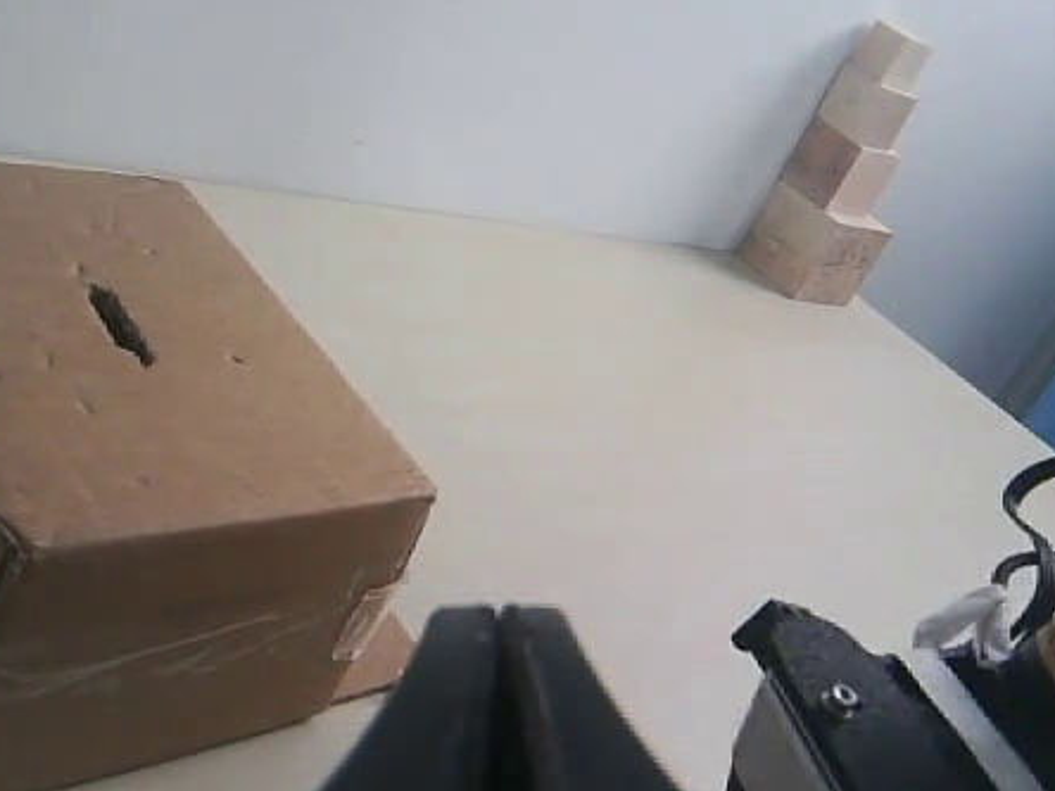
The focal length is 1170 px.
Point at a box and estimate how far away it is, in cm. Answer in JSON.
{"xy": [74, 457], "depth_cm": 30.5}
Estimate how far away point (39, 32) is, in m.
0.63
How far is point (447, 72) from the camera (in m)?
0.78
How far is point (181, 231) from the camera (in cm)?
43.5
